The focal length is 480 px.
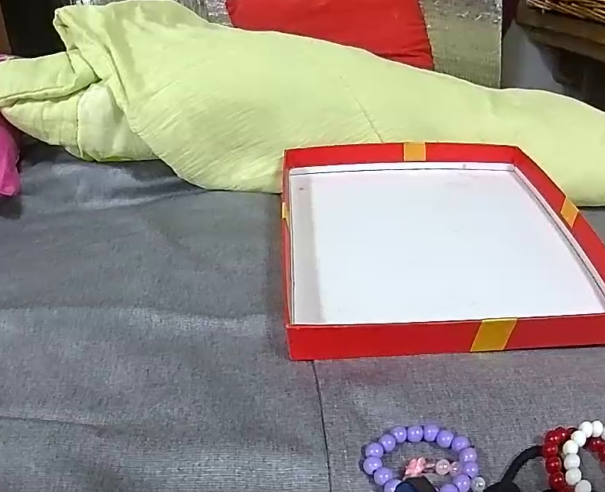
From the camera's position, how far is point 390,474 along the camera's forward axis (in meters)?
0.21

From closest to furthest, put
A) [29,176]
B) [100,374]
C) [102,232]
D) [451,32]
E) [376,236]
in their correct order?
1. [100,374]
2. [376,236]
3. [102,232]
4. [29,176]
5. [451,32]

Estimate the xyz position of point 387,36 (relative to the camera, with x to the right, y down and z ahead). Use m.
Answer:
(0.196, -0.438, 0.932)

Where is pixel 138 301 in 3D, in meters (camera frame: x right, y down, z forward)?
(-0.123, 0.040, 0.345)

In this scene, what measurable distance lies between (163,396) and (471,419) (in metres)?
0.18

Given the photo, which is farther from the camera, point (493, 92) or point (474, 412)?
point (493, 92)

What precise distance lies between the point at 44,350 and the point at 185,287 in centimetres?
11.9

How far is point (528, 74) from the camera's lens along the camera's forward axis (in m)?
1.08

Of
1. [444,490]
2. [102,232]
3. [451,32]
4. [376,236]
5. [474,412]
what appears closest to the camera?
[444,490]

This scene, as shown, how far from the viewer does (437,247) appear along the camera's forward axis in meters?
0.40

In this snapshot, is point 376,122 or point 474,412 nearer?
point 474,412

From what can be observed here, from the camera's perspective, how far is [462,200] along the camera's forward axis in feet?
1.52

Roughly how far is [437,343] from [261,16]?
86.5cm

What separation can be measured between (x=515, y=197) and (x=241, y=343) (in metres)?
0.33

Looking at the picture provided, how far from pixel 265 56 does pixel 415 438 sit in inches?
16.12

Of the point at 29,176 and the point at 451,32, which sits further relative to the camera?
the point at 451,32

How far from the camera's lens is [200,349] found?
30.2cm

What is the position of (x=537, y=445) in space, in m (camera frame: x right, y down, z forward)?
(0.140, 0.101, 0.234)

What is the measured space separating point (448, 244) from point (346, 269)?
0.10 metres

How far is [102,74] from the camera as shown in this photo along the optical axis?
480 mm

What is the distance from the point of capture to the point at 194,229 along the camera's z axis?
44.4 cm

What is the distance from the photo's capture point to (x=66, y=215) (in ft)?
1.67

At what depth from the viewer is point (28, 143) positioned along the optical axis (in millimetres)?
558
